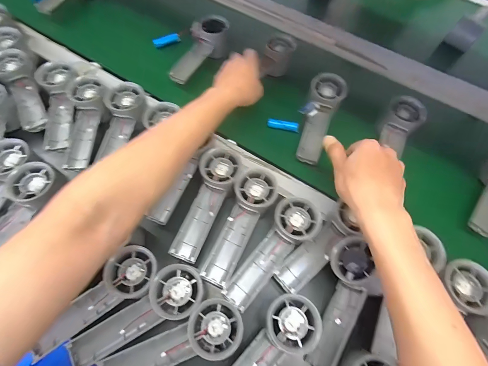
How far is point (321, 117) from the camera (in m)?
0.433
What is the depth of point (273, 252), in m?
0.321
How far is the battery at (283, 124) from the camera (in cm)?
46.8
